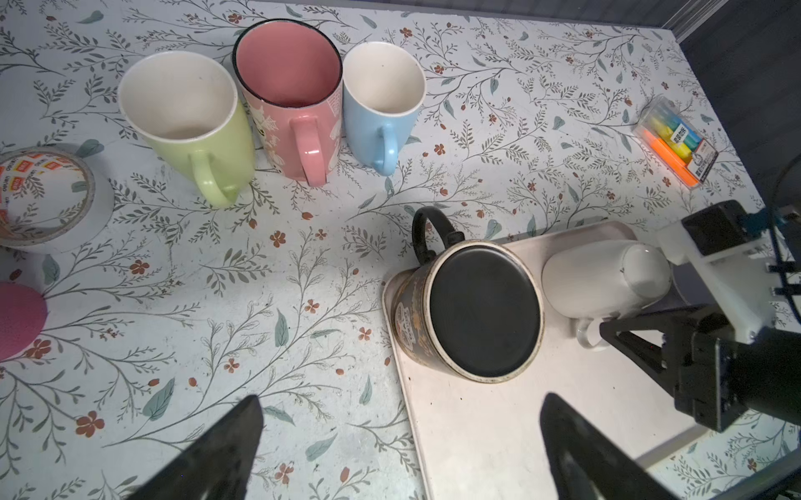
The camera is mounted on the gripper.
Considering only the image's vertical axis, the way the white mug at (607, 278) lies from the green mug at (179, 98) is down.
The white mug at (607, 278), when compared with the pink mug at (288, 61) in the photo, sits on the right.
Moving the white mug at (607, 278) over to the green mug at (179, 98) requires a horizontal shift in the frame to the left.
